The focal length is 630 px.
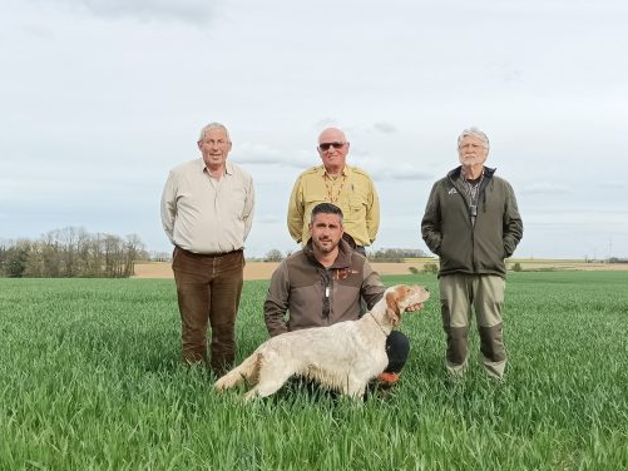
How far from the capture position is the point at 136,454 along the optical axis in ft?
12.3

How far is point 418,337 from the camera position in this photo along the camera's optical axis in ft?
34.4

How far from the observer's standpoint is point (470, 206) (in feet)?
21.2

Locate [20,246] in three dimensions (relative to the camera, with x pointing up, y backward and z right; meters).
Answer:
(-1.29, -77.52, -35.56)

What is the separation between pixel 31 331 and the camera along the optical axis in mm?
10562

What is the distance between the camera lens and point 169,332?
10.9m

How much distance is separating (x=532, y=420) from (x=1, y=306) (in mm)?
16778

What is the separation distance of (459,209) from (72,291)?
23687 mm

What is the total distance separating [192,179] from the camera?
6.57m

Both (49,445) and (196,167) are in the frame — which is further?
(196,167)

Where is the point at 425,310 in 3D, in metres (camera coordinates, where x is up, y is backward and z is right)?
(-2.03, -17.17, 3.03)

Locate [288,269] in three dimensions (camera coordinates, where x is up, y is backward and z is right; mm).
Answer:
(-313, -5767, -227)

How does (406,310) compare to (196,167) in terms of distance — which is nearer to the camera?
(406,310)

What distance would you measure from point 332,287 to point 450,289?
157 centimetres

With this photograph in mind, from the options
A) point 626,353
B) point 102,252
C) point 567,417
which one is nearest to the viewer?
point 567,417

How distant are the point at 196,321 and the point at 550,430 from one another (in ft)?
12.2

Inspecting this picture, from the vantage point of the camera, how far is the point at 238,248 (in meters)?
6.82

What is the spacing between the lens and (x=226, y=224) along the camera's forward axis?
21.7 ft

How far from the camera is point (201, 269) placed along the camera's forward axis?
6.62m

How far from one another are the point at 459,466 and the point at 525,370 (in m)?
3.84

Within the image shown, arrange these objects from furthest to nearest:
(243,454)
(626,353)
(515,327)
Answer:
(515,327), (626,353), (243,454)

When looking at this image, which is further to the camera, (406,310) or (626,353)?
(626,353)

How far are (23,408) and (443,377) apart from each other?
397 centimetres
